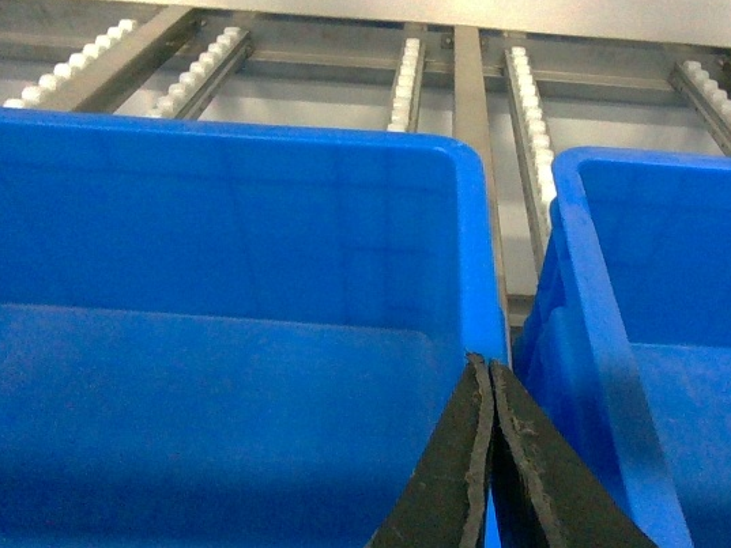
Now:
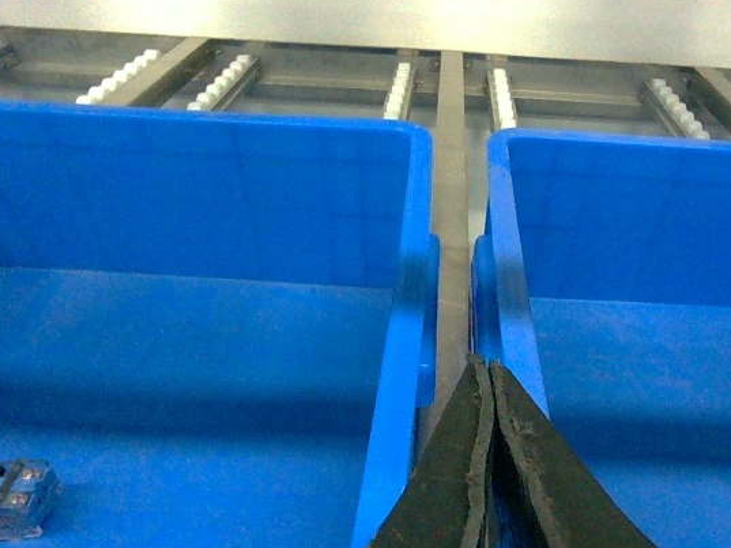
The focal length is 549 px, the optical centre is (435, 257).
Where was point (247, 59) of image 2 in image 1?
[236, 32]
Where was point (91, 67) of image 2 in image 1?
[59, 38]
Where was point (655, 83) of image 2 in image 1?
[689, 66]
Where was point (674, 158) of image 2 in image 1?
out of view
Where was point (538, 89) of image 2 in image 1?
[561, 70]
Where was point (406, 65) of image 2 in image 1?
[415, 42]
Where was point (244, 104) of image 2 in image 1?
[234, 82]
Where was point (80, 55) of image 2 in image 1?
[46, 23]
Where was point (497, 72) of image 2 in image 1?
[516, 51]
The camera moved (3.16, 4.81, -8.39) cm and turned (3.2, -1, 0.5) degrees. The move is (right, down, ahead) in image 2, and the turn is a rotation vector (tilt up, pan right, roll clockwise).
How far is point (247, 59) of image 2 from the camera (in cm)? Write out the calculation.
Match in image 1: (236, 32)
Lens distortion: small
Without the rotation = (236, 32) rotated by (-3.2, 1, -0.5) degrees = (249, 70)
Disparity in y = 70 - 59 = 11 px
Pixels from centre = 70 - 257 = -187 px
Depth = (focal length · move down - pixels from centre · move ahead) / disparity = (549 · 4.81 - (-187) · (-8.39)) / 11 = (2640.69 - 1568.93) / 11 = 1071.76 / 11 = 97.4 cm
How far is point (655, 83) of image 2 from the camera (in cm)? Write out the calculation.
Match in image 1: (689, 66)
Lens distortion: small
Without the rotation = (689, 66) rotated by (-3.2, 1, -0.5) degrees = (695, 96)
Disparity in x = 695 - 655 = 40 px
Pixels from centre = 695 - 435 = 260 px
Depth = (focal length · move right - pixels from centre · move ahead) / disparity = (549 · 3.16 - 260 · (-8.39)) / 40 = (1734.84 - (-2181.4)) / 40 = 3916.24 / 40 = 97.9 cm
